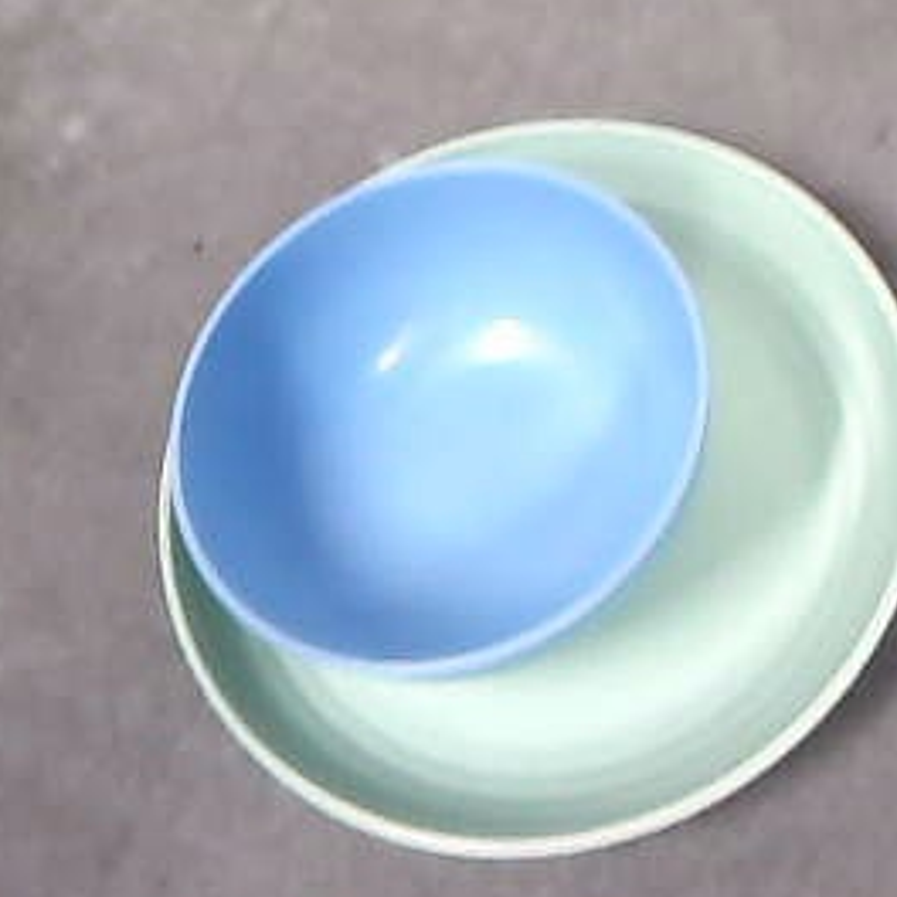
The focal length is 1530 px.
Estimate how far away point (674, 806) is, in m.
0.336
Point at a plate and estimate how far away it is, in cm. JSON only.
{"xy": [609, 735], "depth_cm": 36.5}
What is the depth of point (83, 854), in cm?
39.4
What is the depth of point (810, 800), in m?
0.345
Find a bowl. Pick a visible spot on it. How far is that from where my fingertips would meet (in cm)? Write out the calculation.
Where the fingertips would meet: pixel (396, 597), depth ≈ 12.3 cm
Bowl: pixel (436, 440), depth ≈ 41.9 cm
Forward = object depth - fingertip depth = 41.9 - 12.3 = 29.6 cm
Right of the fingertips ≈ 1.3 cm
Down from the fingertips ≈ 2.8 cm
Distance = √(forward² + right² + down²) = √(29.6² + 1.3² + 2.8²) = 29.8 cm
